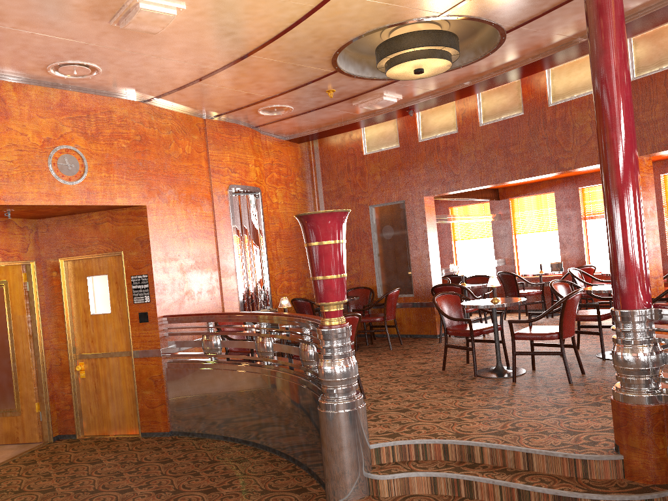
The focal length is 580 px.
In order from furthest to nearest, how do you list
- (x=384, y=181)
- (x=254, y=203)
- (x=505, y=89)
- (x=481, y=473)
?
(x=384, y=181) > (x=254, y=203) > (x=505, y=89) > (x=481, y=473)

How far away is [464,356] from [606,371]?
1725 millimetres

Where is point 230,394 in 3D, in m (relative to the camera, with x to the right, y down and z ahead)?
(-1.01, 1.34, 5.67)

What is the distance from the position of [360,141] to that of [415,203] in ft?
4.61

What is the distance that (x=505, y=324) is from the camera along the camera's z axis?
9.05 meters

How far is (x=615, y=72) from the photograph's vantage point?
10.9ft

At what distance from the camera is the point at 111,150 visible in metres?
5.84

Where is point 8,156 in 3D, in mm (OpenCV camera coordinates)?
(-2869, -897, 5103)

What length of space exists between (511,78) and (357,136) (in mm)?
2916

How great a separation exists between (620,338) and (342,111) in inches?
201

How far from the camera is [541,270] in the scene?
9.59m

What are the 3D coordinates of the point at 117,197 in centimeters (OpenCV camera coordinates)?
(-219, -61, 585)

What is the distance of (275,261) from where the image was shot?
8.27 meters

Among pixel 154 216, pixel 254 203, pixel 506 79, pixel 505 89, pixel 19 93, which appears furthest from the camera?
pixel 254 203

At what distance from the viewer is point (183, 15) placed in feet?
14.0

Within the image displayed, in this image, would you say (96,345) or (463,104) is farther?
(463,104)

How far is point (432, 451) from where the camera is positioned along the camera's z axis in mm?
3969

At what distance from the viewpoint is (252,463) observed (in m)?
5.03

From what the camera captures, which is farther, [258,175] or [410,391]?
[258,175]

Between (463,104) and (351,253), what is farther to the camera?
(351,253)

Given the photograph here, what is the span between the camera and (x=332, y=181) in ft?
30.6

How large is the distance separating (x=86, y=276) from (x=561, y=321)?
4.93 meters

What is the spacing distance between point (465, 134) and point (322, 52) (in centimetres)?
311
